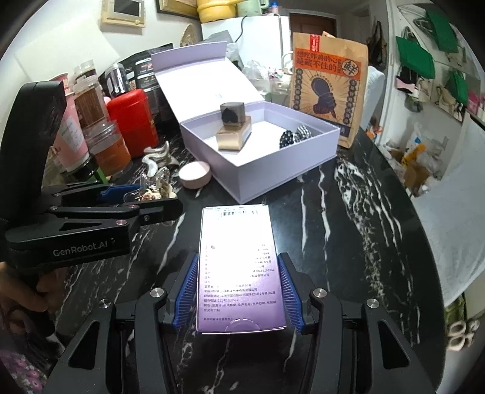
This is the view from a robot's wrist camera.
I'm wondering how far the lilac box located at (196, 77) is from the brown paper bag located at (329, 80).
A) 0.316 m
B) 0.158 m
A)
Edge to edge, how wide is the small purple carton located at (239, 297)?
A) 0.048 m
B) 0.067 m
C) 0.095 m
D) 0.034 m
A)
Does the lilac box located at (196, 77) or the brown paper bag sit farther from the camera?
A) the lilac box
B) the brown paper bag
A)
